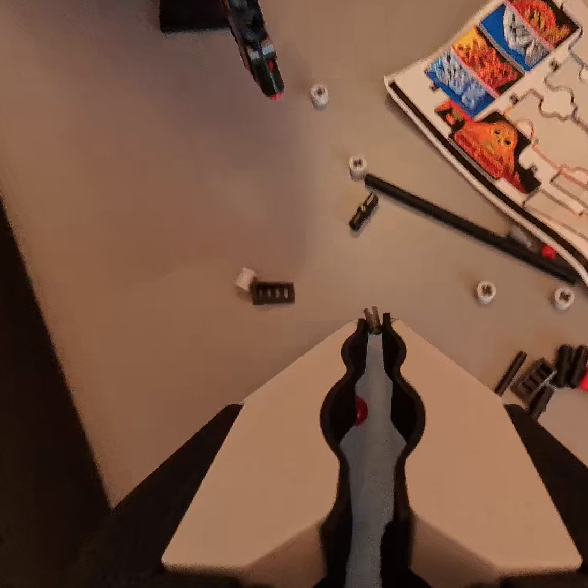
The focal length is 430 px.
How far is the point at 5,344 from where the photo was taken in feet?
0.58

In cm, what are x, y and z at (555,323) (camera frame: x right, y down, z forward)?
(10.3, 1.2, 15.3)

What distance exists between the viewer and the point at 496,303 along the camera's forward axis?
0.16 meters

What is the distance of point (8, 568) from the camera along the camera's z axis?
0.14 metres

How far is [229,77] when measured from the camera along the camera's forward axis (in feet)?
0.72

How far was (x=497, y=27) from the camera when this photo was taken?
0.20 m

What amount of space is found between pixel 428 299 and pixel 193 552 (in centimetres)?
13.0

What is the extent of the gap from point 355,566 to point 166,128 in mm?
197

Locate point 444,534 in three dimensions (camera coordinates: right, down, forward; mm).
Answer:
(23, 38, 59)

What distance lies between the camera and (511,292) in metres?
0.16

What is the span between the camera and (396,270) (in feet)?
0.57

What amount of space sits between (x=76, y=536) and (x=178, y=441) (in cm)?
4.3

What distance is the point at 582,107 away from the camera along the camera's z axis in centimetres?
18.1

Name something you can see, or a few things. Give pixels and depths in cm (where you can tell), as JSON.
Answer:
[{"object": "beam", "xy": [243, 11], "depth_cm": 13.7}, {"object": "small grey pin", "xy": [371, 316]}, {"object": "black axle", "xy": [466, 228], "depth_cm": 17.0}]
